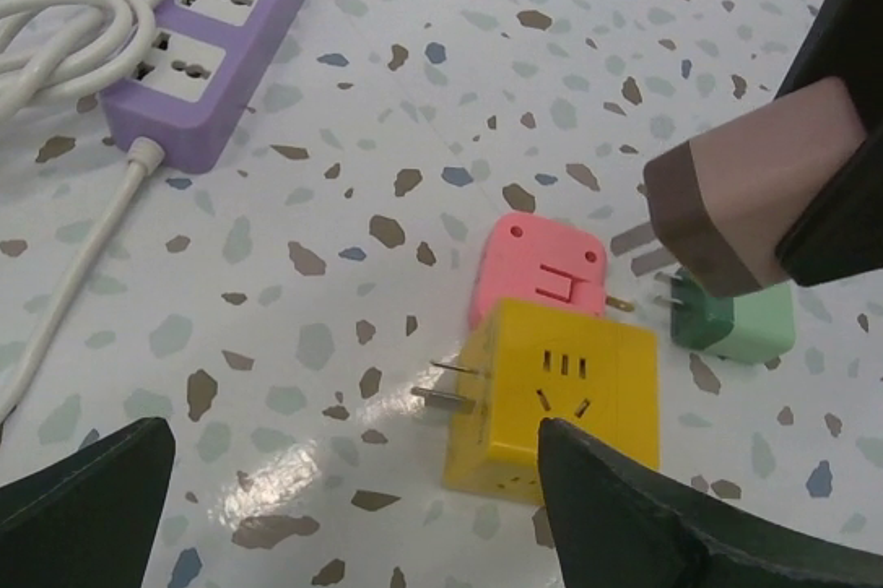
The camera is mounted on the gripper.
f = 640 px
Question: How far is the yellow adapter near <537, 363> from where the fingertips are? Roughly is fine.
Answer: 87 millimetres

Question: What's the left-right separation from the fingertips to the pink adapter near <545, 262>? Roughly is fine.
Answer: right by 79 millimetres

Question: my fingertips and the plug near <752, 327>: how far apart? Roughly is fine.
Answer: 208 millimetres

Question: Distance, please: fingertips to the purple power strip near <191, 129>. Roughly is fine.
Answer: 172 millimetres

Question: Determine if the end effector, advanced 280 millimetres along its pointing direction, would still be short of the pink adapter near <545, 262>. Reply YES or NO.
Answer: NO

